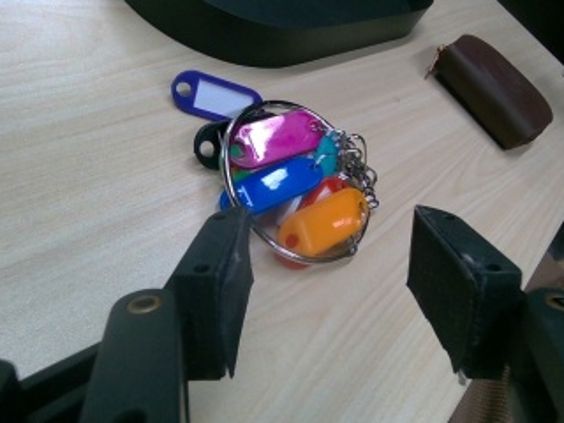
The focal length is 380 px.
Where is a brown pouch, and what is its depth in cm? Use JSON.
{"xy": [487, 83], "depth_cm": 30.2}
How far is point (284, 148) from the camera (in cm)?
17.4
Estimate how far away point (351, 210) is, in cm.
17.3
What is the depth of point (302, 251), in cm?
16.5
